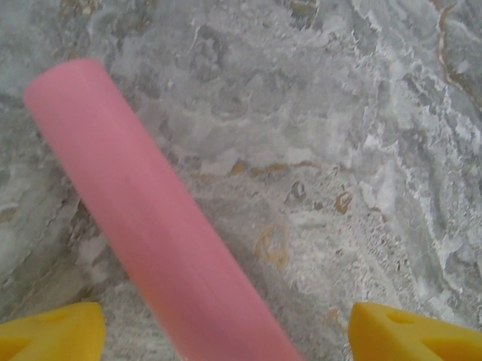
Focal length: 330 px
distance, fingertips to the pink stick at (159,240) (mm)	32
